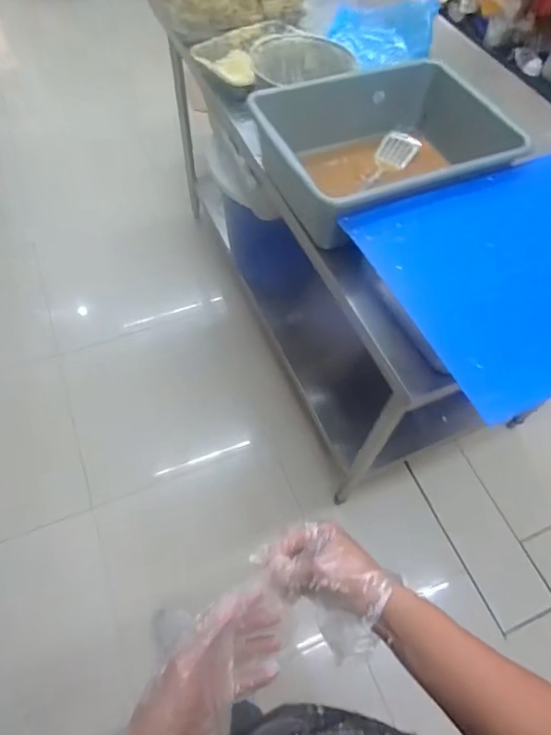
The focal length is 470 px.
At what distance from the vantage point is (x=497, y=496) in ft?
5.52

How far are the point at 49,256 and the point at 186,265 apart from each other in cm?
66.3

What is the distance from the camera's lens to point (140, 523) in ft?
5.25

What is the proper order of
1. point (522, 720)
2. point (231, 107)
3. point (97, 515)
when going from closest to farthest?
1. point (522, 720)
2. point (231, 107)
3. point (97, 515)

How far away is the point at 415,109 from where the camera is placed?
3.350 feet

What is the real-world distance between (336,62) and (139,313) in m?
1.69

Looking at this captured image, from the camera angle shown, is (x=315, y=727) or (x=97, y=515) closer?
(x=315, y=727)

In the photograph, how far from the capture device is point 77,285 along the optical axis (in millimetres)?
2331

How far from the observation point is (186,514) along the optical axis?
5.447 feet

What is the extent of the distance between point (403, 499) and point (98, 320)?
1.71 m

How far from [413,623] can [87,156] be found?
2505 mm

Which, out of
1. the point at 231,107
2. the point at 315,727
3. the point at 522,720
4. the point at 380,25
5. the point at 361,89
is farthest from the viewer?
the point at 380,25

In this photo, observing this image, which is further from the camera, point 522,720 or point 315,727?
point 315,727

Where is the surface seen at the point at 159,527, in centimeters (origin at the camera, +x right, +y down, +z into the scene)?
(-40.3, 55.6, 161.9)

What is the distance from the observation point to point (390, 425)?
0.99 m

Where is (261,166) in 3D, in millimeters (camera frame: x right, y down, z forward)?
(-30, -441, 1025)

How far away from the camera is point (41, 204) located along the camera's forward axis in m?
2.20

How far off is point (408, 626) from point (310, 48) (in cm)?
112.4

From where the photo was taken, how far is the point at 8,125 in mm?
2112

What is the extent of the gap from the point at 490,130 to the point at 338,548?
2.951ft

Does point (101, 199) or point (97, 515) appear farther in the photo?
point (101, 199)

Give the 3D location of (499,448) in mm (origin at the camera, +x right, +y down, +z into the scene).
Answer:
(801, 290, 1670)

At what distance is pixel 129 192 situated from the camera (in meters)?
2.41
